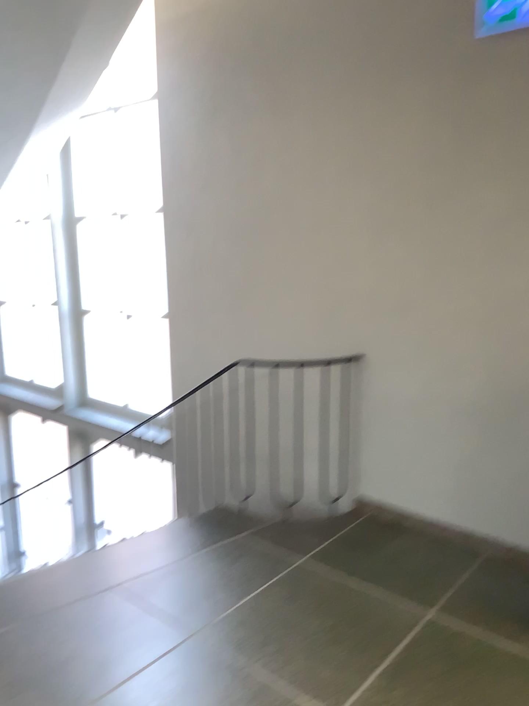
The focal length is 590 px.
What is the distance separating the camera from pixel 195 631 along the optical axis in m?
2.36

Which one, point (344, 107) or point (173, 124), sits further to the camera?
point (173, 124)

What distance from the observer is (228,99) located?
3725 mm

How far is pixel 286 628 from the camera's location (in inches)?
93.0

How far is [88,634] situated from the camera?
234cm

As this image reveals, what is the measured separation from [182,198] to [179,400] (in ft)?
4.84

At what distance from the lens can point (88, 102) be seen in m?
4.21

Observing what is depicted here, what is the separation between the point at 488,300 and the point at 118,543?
2.23 metres

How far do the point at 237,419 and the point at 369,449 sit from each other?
1.06 m

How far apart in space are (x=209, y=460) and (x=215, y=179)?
6.52 ft

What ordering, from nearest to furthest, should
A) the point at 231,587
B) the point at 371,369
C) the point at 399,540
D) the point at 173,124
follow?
1. the point at 231,587
2. the point at 399,540
3. the point at 371,369
4. the point at 173,124

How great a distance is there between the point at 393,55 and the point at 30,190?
304 cm

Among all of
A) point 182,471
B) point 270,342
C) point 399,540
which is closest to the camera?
point 399,540

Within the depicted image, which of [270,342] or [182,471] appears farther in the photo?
[182,471]

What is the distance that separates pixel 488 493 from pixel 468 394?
1.68 feet

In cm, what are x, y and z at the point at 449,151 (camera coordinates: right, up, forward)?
(89, 96, 285)

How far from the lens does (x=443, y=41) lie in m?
2.79

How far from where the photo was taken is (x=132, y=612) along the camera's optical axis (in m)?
2.49

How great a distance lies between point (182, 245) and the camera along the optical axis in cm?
423

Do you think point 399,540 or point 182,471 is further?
point 182,471

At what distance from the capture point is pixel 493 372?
112 inches

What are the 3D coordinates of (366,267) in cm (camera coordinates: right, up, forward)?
(56, 46, 325)

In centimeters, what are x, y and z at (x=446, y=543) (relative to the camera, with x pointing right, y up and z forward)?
(92, -98, 299)
